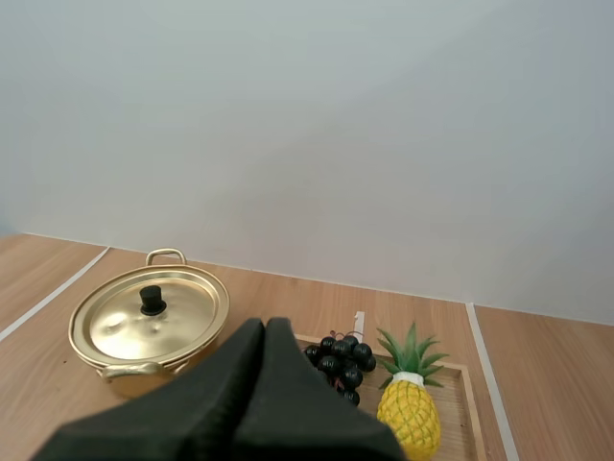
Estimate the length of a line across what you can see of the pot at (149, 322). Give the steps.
True size: about 16.7 cm
Edges: (91, 365), (211, 275)
Size in pixels = sqrt((211 - 91)^2 + (365 - 275)^2) = 150 px
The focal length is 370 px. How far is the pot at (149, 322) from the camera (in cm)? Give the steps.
Distance = focal length * true size / size in pixels = 370 * 16.7 / 150 = 41.2 cm
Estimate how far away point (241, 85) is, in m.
0.47
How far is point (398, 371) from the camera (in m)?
0.38
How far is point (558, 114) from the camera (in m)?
0.42
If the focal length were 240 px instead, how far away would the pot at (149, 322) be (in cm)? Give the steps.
Distance = focal length * true size / size in pixels = 240 * 16.7 / 150 = 26.7 cm
